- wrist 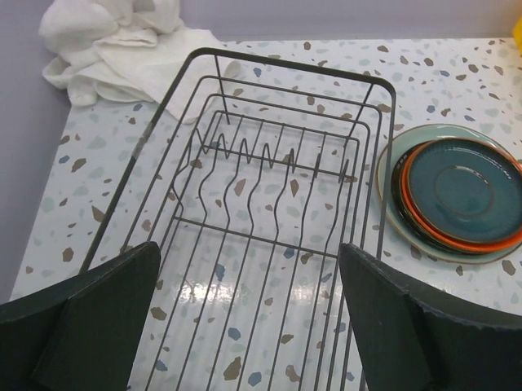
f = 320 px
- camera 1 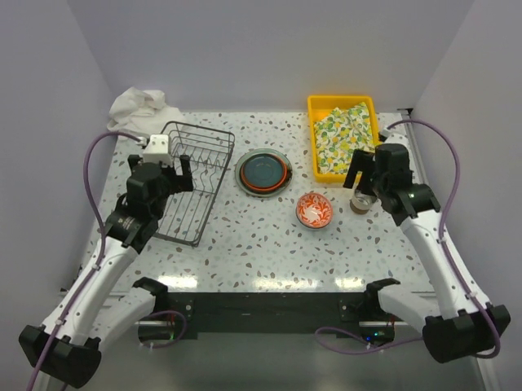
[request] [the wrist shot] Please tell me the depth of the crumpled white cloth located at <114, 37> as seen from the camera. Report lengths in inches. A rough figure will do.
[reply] 19
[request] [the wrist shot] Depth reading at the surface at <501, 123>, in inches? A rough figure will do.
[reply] 18
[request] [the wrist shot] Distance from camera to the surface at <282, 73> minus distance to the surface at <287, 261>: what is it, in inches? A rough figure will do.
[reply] 5
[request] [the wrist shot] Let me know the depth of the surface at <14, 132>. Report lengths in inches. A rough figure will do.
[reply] 17
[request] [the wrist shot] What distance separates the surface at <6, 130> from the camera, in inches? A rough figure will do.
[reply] 17
